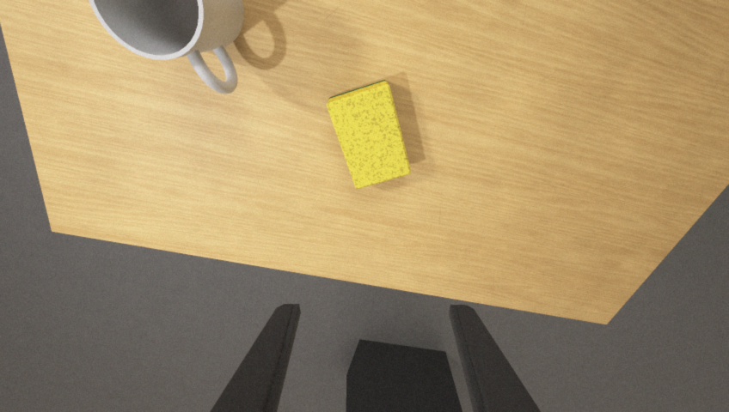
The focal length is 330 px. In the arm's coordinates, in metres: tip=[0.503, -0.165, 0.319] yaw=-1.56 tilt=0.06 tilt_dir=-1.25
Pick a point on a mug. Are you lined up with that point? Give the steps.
Mug: pixel (175, 29)
Spot straight below the gripper: (359, 111)
Error right in the picture ≈ -0.168 m
Error up in the picture ≈ 0.073 m
Picture right, in the arm's axes = (cos(yaw), sin(yaw)) = (cos(-1.56), sin(-1.56)) = (0.011, -1.000)
Picture up, in the arm's axes = (-sin(yaw), cos(yaw)) = (1.000, 0.011)
Move = error right · picture right + error up · picture up = -0.168 · (0.011, -1.000) + 0.073 · (1.000, 0.011) = (0.071, 0.169) m
Goal = tip + move = (0.503, -0.165) + (0.071, 0.169) = (0.574, 0.004) m
Length of the move = √(0.071² + 0.169²) = 0.183 m
Lined up (within 0.02 m)? 0.183 ≥ 0.02, so no
